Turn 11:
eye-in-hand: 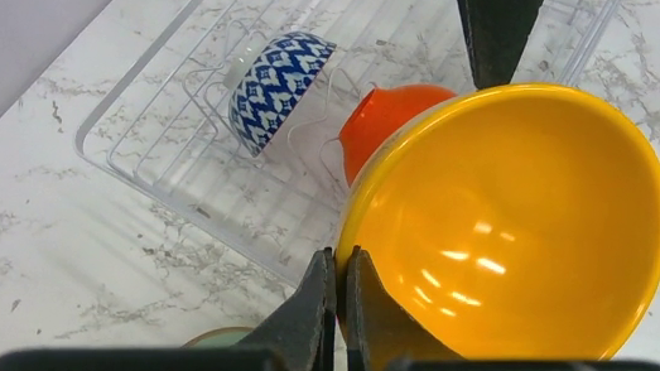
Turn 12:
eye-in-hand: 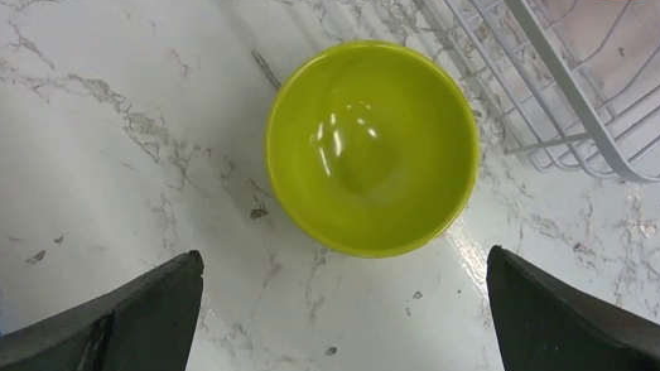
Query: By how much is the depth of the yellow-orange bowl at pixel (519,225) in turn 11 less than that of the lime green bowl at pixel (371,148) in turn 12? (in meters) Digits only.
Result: 0.116
